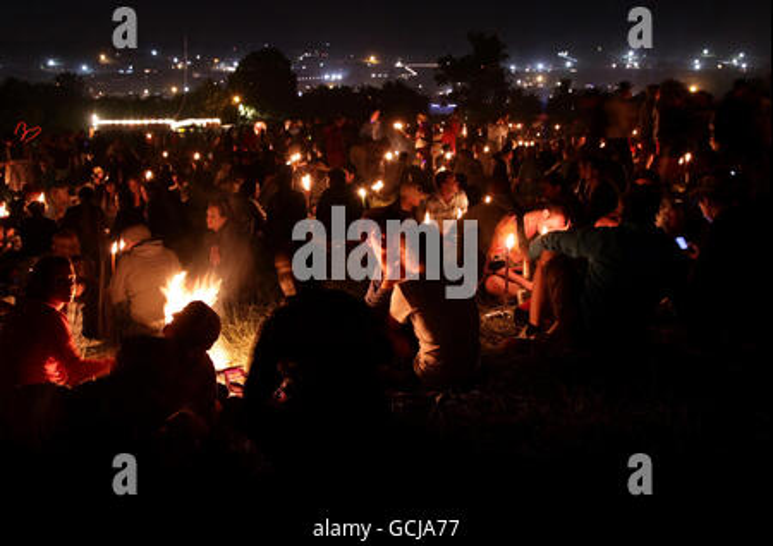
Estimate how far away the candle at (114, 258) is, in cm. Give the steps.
Edges: (114, 240), (115, 272)
Actual size ≈ 31.8 cm
Apparent size = √((115 - 114)² + (272 - 240)²) = 32 px
Focal length ≈ 670 px
Depth = focal length · actual size / apparent size = 670 · 31.8 / 32 = 665.8 cm
